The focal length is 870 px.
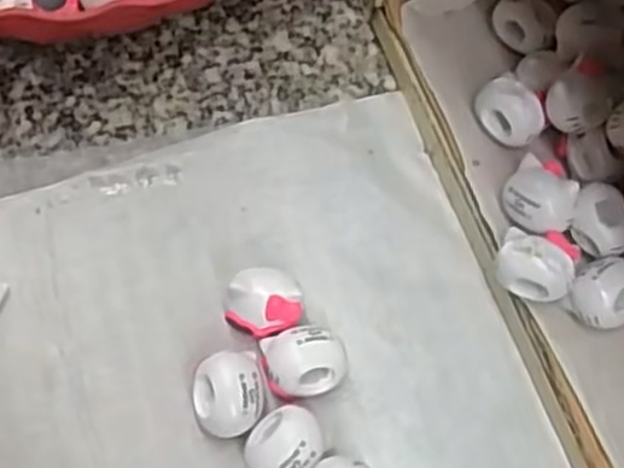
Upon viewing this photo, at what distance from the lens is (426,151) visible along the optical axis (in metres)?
0.323

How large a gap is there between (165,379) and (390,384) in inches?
2.90

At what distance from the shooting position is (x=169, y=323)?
28.9cm

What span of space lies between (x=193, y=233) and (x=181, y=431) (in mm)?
67

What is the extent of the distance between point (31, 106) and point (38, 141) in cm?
1.4

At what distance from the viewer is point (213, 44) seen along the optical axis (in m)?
0.335

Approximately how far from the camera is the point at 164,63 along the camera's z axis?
1.083 ft

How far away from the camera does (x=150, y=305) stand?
0.951 ft

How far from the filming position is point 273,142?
309 millimetres

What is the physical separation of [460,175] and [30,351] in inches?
6.17

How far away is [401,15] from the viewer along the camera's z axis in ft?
1.061

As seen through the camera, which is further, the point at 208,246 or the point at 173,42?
the point at 173,42

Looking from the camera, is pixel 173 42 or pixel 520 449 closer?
pixel 520 449

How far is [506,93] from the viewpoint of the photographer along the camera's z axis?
0.977ft

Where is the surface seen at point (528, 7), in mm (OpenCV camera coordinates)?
(79, -83, 314)

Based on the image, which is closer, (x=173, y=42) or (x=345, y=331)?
(x=345, y=331)

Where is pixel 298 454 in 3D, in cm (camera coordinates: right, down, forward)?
(-0.4, 6.5, 25.9)

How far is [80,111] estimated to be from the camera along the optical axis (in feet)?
1.047

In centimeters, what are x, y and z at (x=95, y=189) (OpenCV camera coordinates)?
(-7.4, -1.5, 30.0)
